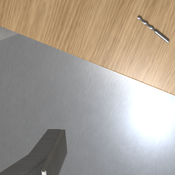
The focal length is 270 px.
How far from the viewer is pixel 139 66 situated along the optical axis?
1.262 ft

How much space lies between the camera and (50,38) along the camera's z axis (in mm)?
397

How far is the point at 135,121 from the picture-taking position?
1139 millimetres

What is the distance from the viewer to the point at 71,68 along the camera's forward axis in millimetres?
1112

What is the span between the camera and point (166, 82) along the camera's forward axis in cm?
38.4

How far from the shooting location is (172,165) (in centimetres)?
117.9
